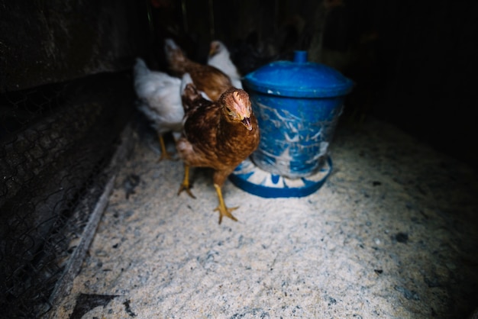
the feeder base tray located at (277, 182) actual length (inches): 10.7
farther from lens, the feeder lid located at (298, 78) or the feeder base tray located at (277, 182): feeder base tray
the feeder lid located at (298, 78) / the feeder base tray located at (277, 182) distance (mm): 290
